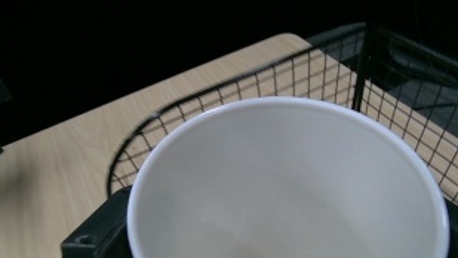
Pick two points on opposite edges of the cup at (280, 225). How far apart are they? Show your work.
True span ≈ 6.2 cm
Endpoints: (128, 225), (448, 225)
Span in the image = 448 - 128 = 320 px
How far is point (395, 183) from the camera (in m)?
0.075
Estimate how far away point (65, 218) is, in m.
0.348
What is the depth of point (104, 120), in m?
0.452
